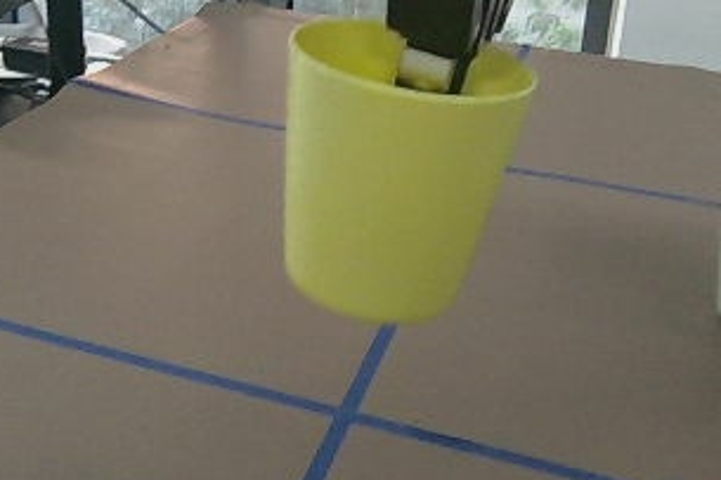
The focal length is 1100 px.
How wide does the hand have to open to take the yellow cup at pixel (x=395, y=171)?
70 mm
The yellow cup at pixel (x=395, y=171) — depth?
351 mm
